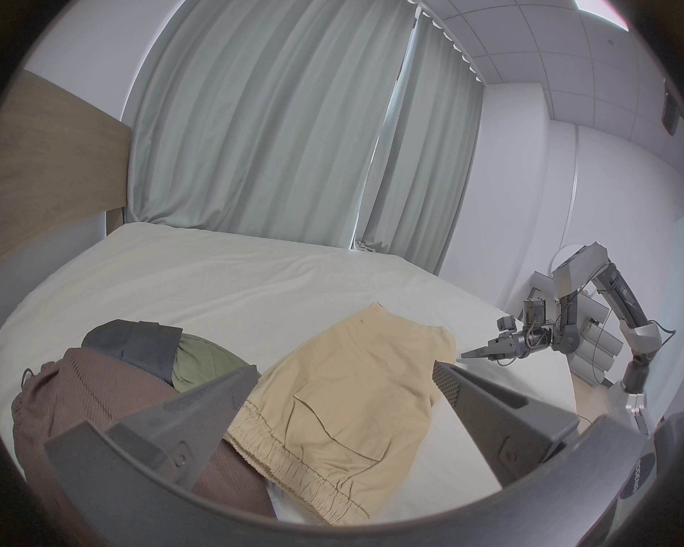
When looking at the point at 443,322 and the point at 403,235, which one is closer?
the point at 443,322

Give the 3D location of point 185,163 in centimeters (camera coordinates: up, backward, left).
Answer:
(54.4, -67.2, 77.2)

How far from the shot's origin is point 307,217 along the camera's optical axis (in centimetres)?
117.0

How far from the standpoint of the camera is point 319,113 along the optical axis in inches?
34.98

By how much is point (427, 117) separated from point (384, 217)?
38.79 inches

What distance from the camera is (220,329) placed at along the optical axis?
284 mm

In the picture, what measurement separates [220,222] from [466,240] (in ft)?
7.62

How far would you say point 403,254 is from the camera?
71.99 inches

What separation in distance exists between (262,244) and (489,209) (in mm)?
2256

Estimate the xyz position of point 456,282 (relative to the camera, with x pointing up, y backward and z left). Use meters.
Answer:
(-0.109, -1.997, -1.338)

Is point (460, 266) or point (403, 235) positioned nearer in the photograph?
point (403, 235)

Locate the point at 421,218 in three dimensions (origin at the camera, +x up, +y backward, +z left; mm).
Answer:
(545, -1728, -782)

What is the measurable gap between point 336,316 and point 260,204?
2.836 feet

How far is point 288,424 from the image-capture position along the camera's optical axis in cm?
15.3

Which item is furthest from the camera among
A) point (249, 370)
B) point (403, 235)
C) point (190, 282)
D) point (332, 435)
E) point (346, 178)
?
point (403, 235)

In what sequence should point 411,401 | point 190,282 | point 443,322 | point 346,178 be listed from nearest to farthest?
1. point 411,401
2. point 190,282
3. point 443,322
4. point 346,178

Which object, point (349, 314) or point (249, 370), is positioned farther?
point (349, 314)

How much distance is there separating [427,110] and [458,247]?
4.837 ft

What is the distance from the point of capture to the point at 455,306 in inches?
30.36

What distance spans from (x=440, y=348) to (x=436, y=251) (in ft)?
6.11

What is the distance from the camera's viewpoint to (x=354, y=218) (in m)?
1.35

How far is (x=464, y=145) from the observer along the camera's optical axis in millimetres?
1571

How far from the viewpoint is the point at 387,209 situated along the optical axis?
4.722 ft
